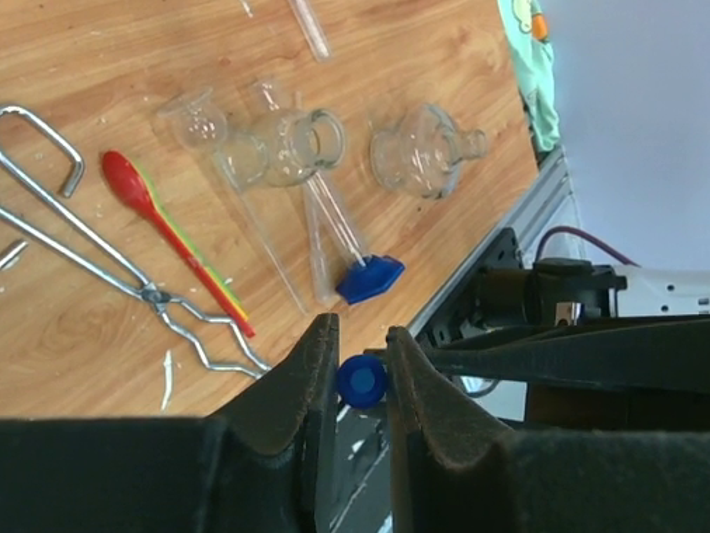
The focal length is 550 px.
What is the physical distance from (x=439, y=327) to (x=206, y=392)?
258 millimetres

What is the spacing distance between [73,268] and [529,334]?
22.7 centimetres

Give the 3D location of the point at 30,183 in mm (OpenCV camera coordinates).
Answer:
(-158, -41, 267)

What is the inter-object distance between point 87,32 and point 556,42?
0.610m

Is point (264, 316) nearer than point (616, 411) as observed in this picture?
No

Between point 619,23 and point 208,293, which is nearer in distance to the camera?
point 208,293

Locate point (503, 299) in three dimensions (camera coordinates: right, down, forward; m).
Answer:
(0.149, 0.033, 0.550)

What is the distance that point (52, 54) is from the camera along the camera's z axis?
0.275 metres

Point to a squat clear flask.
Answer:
[420,154]

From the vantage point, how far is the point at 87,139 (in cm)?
28.9

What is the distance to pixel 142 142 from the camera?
1.022ft

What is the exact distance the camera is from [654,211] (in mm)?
762

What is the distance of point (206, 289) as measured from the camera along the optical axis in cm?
34.5

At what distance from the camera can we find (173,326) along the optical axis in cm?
32.3

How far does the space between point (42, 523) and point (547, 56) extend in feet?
2.595

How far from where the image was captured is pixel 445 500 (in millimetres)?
48

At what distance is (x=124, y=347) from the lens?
305 mm

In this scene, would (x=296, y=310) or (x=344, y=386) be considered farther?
(x=296, y=310)
